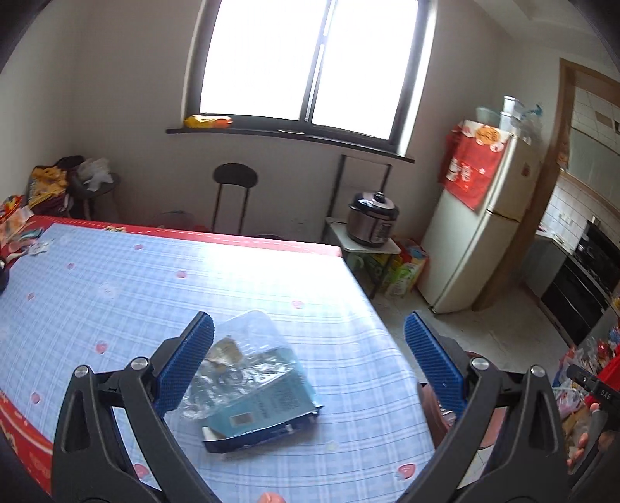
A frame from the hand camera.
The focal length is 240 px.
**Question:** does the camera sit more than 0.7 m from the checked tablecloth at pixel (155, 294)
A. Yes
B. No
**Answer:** B

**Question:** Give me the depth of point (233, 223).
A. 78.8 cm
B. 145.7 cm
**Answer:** B

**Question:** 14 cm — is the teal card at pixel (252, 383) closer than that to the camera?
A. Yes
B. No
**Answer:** B

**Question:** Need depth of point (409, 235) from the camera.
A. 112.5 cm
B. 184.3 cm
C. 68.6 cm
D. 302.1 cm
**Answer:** B

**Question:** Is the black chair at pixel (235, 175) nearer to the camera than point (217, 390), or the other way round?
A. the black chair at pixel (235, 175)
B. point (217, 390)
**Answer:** B

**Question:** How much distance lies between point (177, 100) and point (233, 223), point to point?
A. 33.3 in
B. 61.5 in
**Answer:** A

